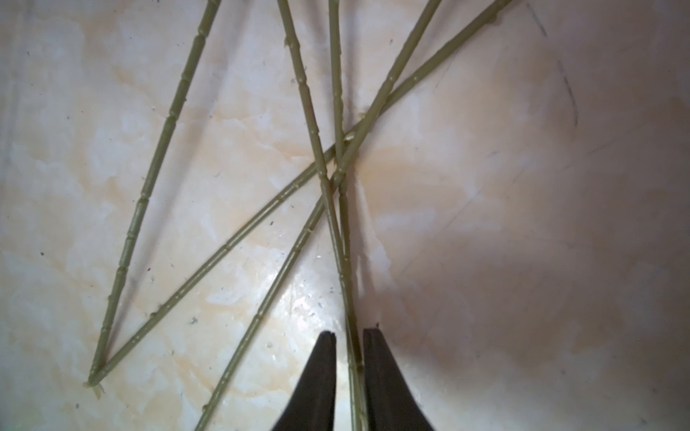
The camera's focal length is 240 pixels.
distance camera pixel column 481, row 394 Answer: Close to 100 mm.
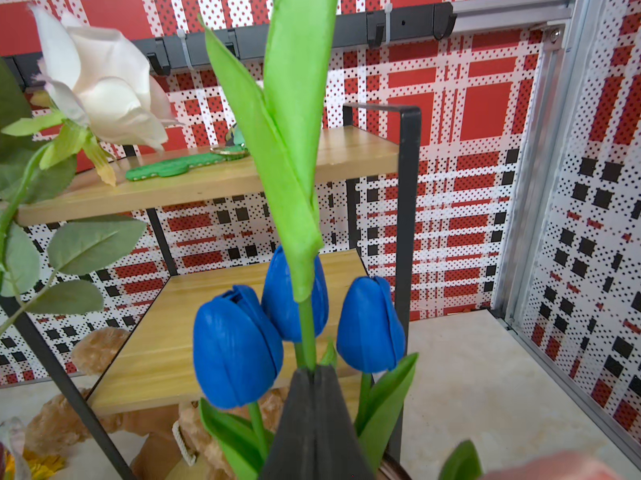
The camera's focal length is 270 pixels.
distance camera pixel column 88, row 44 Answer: Close to 148 mm.
